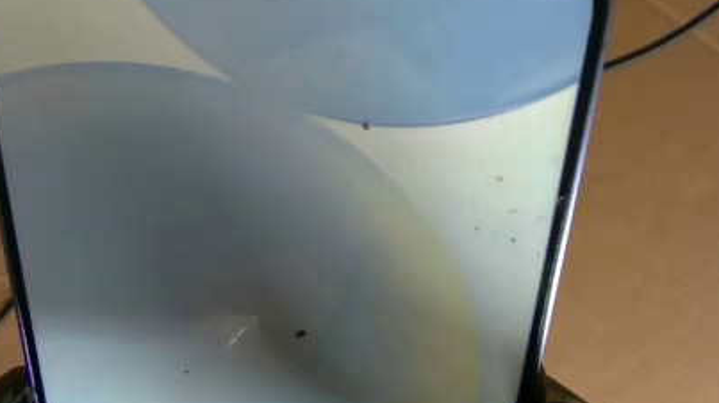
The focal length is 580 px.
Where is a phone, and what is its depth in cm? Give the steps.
Location: (286, 97)
Edges: (1, 216), (568, 219)
Size in the image = √((568 − 1)² + (219 − 216)²) = 567 px
True size ≈ 7.2 cm
Distance = focal length × true size / size in the image = 580 × 7.2 / 567 = 7.4 cm
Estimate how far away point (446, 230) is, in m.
0.073
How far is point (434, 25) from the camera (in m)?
0.064
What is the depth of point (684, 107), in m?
0.561
